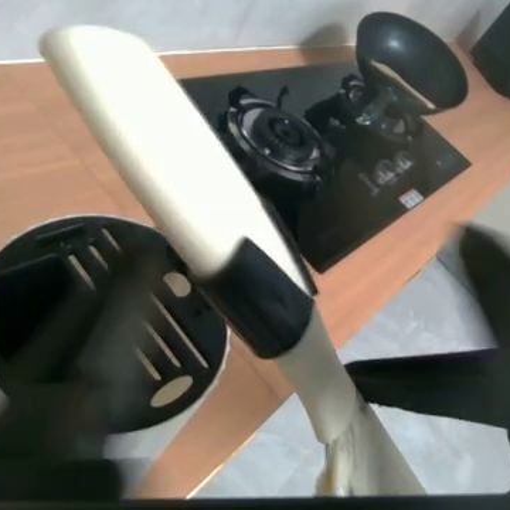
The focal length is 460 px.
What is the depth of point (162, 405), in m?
0.244
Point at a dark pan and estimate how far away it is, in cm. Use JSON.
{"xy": [412, 57], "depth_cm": 104.8}
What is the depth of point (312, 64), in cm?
101.4
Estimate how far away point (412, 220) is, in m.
0.824
